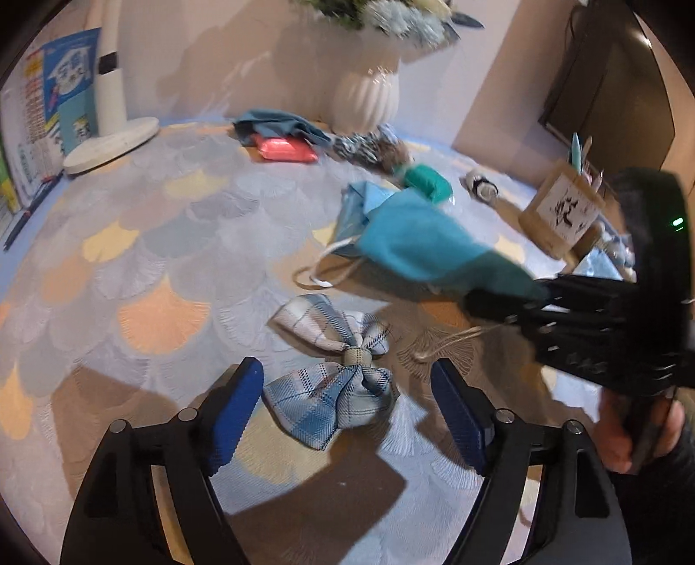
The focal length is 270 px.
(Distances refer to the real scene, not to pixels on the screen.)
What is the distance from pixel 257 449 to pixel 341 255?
13.0cm

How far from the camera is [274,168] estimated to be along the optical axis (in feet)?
0.756

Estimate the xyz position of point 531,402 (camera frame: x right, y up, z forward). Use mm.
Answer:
(135, -81, 145)

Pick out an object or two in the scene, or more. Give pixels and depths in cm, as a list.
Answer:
- dark patterned fabric (369, 148): 25.6 cm
- white vase (367, 100): 27.5 cm
- pink pack (285, 150): 22.9 cm
- blue plaid fabric bow (337, 374): 11.8 cm
- pouch (417, 244): 13.8 cm
- light blue cloth (361, 213): 19.1 cm

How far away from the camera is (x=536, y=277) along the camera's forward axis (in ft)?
0.791

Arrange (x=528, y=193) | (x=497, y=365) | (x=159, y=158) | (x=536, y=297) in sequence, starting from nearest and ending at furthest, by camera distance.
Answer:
1. (x=536, y=297)
2. (x=497, y=365)
3. (x=159, y=158)
4. (x=528, y=193)

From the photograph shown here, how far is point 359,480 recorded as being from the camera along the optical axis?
10.0 centimetres

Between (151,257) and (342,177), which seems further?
(342,177)

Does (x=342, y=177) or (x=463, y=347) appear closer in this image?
(x=463, y=347)

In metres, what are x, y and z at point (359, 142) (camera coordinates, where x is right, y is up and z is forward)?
(0.016, 0.158, 0.255)

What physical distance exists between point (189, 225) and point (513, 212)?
40.5cm

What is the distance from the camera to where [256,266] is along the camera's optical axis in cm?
15.8

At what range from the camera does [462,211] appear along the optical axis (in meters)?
0.273

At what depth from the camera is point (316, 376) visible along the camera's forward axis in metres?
0.119

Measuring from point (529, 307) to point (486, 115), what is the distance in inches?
19.28

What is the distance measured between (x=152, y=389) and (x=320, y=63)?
1.441ft

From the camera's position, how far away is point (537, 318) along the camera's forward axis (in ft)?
0.380

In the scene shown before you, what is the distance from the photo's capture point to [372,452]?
11.0 centimetres
